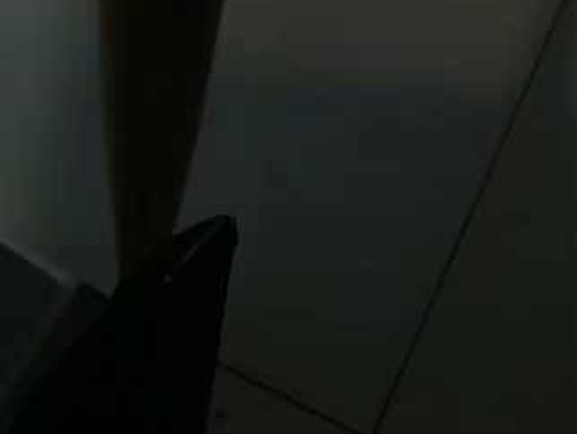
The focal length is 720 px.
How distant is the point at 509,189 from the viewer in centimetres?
76.8

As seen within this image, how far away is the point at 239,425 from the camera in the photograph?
2.318 ft

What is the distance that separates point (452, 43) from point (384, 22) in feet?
0.279

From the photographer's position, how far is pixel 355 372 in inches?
28.18

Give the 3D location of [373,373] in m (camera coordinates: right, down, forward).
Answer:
(0.085, 0.154, 0.714)

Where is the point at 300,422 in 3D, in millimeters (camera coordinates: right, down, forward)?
(13, 195, 705)

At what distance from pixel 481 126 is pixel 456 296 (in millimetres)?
199

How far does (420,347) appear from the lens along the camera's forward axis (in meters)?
0.720

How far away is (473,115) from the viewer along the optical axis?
0.794 metres

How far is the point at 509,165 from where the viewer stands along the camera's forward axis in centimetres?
77.5

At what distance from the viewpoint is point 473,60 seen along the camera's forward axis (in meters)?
0.813

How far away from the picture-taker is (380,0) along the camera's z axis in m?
0.837

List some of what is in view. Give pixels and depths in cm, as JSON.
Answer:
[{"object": "tiled floor", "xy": [421, 54], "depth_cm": 81.6}]
